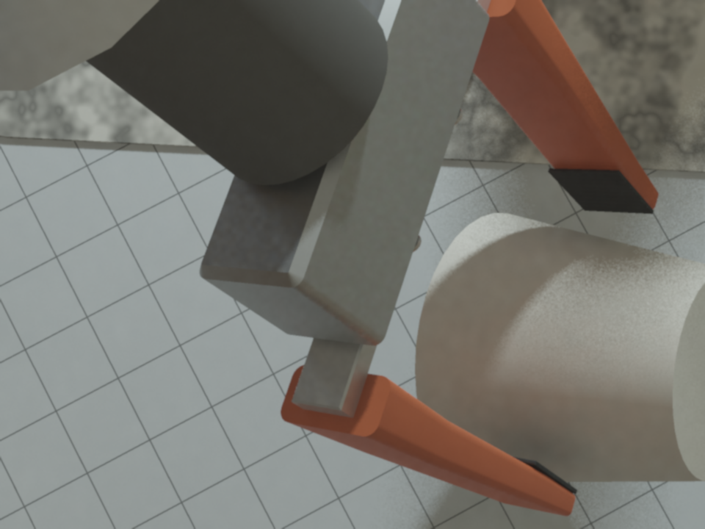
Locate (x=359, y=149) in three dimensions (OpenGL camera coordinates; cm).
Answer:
(0.2, 2.5, -29.6)

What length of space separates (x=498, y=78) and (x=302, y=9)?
120 millimetres

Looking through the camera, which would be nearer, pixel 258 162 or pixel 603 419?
pixel 258 162

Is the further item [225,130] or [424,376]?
[424,376]

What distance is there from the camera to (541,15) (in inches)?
13.89

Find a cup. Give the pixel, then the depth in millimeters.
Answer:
[568,350], 387 millimeters

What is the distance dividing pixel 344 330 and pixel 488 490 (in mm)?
87

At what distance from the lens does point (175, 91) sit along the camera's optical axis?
0.264 meters

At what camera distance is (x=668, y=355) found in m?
0.373

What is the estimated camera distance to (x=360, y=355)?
1.028 ft

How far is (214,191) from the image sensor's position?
0.508 metres

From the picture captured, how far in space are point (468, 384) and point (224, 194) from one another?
0.483 ft

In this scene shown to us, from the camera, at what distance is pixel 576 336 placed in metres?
0.387

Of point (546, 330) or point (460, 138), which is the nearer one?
point (546, 330)

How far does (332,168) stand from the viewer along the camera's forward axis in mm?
291

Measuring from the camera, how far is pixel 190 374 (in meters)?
0.499

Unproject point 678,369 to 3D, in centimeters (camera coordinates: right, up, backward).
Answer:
(9.0, -2.9, -37.4)

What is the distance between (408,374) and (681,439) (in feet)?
0.458
